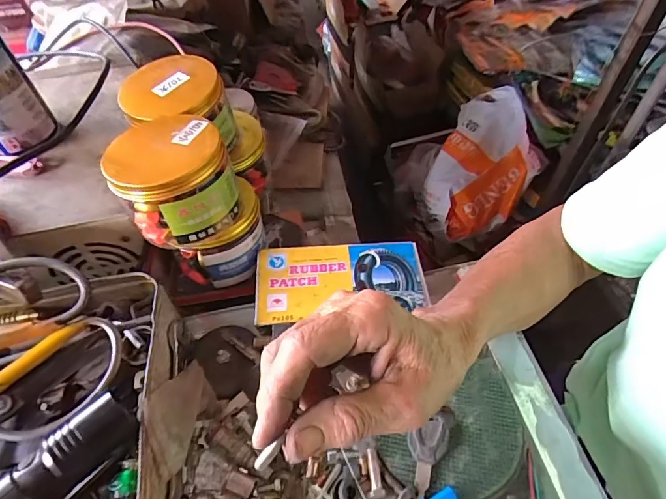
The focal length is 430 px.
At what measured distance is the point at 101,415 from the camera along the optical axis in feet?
0.796

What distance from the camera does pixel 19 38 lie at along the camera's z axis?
88.1cm

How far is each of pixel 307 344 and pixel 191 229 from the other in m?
0.163

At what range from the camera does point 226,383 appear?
0.313m

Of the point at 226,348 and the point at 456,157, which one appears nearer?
the point at 226,348

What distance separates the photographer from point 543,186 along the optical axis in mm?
1151

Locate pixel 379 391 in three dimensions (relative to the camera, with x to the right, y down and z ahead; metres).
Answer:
(0.022, 0.067, 0.202)

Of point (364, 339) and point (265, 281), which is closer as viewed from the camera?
point (364, 339)

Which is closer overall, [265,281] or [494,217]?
[265,281]

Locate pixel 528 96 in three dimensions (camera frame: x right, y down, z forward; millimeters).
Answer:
(466, -366, 1019)

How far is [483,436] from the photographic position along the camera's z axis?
0.295 metres

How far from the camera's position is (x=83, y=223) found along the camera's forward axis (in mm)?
338

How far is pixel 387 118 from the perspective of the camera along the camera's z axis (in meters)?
1.549

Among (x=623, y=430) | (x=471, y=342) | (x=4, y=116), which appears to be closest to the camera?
(x=471, y=342)

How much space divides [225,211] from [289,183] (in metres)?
0.300

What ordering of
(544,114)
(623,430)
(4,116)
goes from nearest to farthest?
1. (623,430)
2. (4,116)
3. (544,114)

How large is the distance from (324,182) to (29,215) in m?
0.368

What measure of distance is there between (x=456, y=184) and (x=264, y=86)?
0.572m

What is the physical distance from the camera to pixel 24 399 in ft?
0.873

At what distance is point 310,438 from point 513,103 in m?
1.121

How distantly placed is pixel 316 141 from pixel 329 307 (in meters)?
0.485

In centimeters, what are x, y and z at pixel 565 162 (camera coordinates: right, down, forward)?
(52.6, -19.7, 96.3)

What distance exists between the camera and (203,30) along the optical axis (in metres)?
0.641
